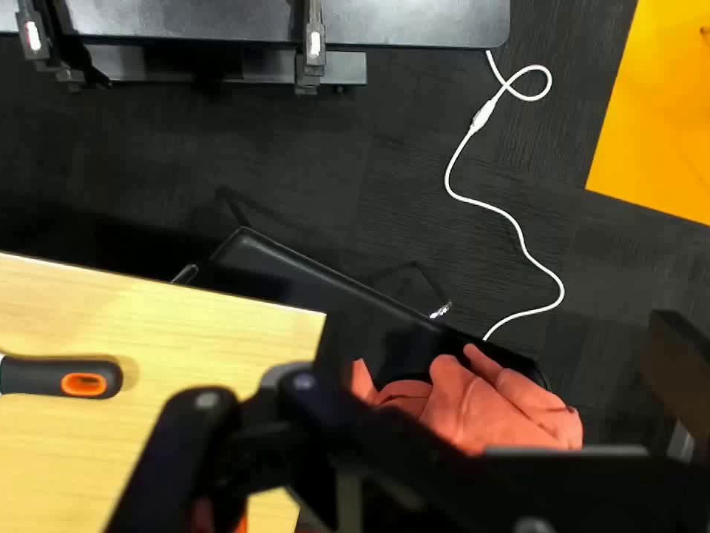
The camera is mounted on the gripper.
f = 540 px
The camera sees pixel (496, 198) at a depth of 142.7cm.
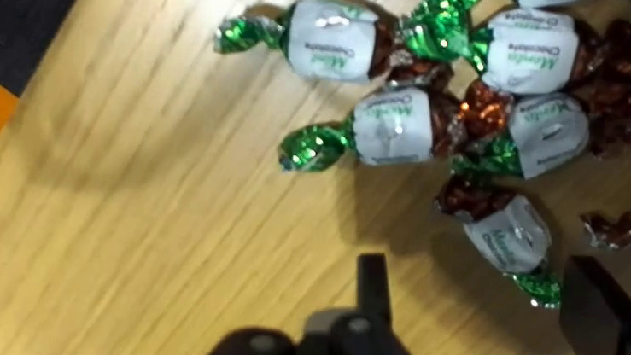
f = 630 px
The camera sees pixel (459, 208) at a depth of 17.8cm.
